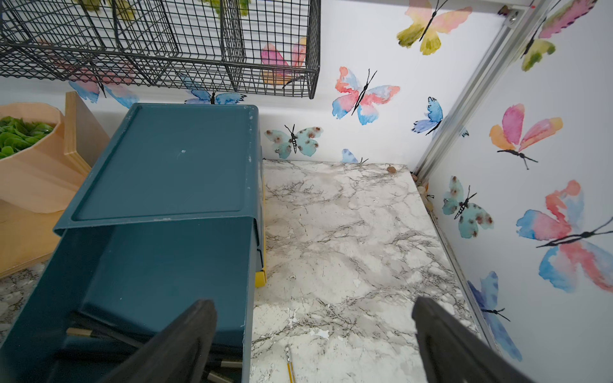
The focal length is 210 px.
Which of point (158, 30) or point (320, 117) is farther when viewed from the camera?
point (320, 117)

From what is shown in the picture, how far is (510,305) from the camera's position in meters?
0.398

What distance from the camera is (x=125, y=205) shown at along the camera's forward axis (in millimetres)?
220

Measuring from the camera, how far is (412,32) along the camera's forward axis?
15.80 inches

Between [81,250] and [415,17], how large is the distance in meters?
0.576

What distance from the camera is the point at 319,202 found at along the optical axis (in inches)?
20.82

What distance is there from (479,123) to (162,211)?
60.4cm

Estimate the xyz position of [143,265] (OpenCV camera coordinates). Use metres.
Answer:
(-0.193, 0.082, 0.251)

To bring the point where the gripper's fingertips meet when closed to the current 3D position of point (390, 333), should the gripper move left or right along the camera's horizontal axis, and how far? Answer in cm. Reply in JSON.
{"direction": "right", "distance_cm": 14.4}

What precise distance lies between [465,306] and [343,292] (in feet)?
0.784

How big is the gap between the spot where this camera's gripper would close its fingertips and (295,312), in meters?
0.323

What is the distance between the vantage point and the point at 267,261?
42.9 cm

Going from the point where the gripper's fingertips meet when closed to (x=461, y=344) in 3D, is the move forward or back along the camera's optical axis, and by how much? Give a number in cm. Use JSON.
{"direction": "back", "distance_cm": 2.7}

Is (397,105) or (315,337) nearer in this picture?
(315,337)

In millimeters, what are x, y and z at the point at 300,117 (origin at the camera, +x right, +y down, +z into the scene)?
(-19, -167, 529)

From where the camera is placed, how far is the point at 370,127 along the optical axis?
0.549m

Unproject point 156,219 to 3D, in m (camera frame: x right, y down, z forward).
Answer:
(-0.150, 0.027, 0.211)

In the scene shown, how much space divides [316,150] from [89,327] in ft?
1.677

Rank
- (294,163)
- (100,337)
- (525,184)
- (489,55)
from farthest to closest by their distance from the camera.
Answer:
(294,163) → (489,55) → (525,184) → (100,337)

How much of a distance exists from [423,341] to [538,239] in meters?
0.422

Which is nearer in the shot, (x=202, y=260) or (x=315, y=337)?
(x=202, y=260)

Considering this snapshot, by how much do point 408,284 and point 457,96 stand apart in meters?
0.406

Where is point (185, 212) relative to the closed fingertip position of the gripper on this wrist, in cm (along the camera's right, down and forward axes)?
(-12.9, -2.9, 12.8)

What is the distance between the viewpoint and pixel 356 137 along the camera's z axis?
0.570 meters

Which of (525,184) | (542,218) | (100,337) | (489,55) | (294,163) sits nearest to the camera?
(100,337)

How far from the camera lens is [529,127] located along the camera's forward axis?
0.371m

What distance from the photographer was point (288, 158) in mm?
619
